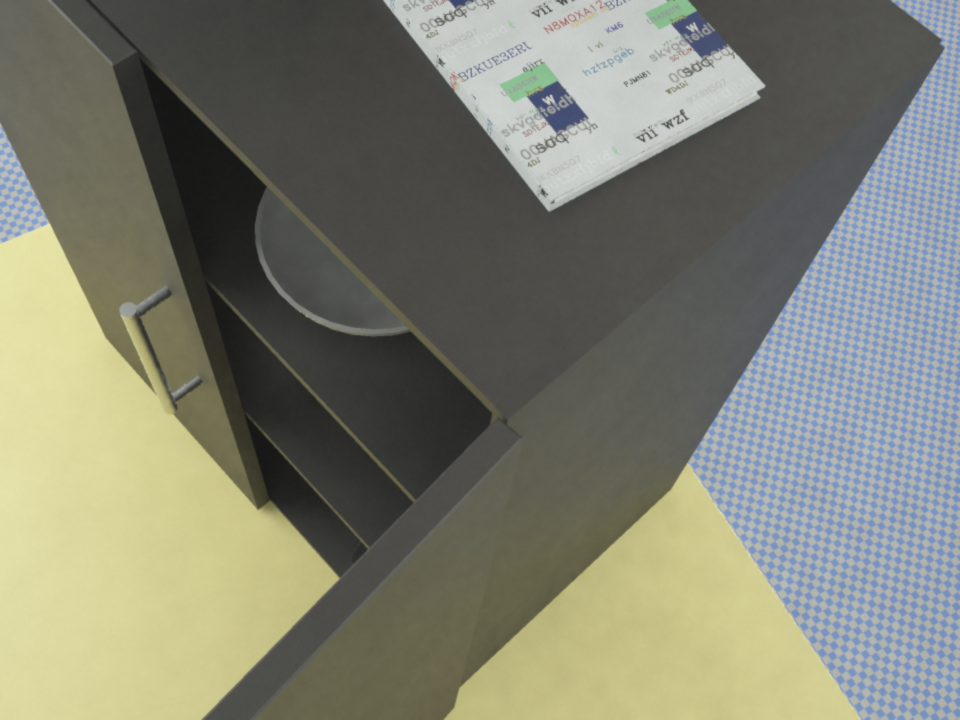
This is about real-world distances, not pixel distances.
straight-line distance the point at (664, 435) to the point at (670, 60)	14.1 inches
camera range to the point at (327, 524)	44.5 inches
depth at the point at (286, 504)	44.7 inches
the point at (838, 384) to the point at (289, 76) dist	63.5 inches
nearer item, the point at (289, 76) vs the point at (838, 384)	The point at (289, 76)
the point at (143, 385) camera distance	46.8 inches
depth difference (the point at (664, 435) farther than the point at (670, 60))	11.7 inches
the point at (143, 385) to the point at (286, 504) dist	7.7 inches
